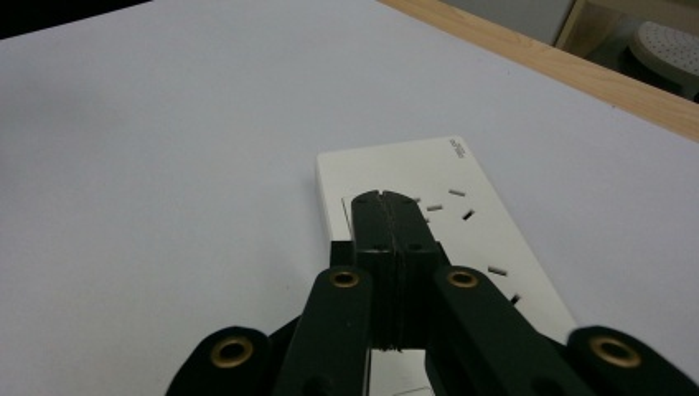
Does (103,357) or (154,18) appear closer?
(103,357)

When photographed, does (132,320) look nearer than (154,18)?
Yes

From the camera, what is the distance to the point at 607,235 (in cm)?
19.0

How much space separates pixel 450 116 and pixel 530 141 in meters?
0.055

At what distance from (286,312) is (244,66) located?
21.6 centimetres

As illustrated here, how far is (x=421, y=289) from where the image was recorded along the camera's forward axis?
78mm

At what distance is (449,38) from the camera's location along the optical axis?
328 millimetres

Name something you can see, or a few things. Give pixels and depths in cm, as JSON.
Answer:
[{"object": "white power strip", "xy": [460, 240], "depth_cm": 15.7}]

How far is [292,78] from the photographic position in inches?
11.17

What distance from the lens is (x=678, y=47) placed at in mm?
1380

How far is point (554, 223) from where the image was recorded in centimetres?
19.5

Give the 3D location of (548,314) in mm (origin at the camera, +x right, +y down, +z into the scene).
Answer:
(76, 44, 136)

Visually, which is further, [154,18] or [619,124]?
[154,18]

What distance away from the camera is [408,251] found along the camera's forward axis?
3.05 inches

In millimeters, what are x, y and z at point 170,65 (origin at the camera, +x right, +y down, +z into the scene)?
(-147, -111, 295)

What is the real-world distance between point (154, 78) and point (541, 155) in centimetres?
29.1

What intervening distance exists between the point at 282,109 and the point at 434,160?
122 millimetres

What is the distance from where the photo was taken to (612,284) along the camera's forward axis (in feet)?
0.563
